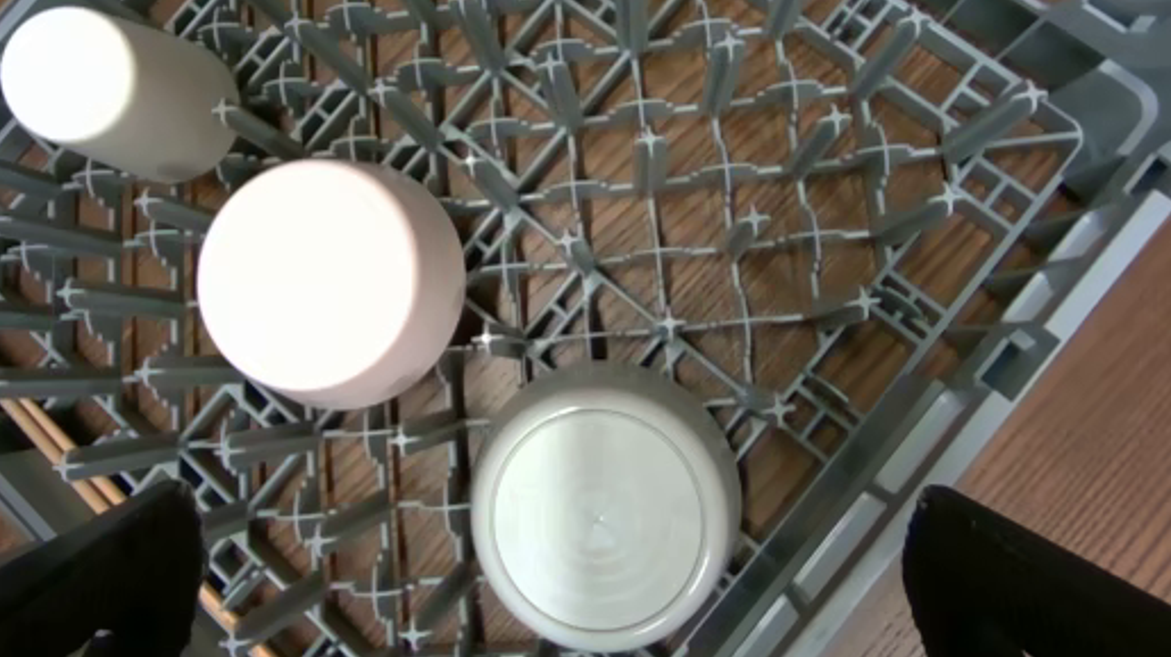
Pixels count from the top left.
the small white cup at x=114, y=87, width Around 6.1 centimeters
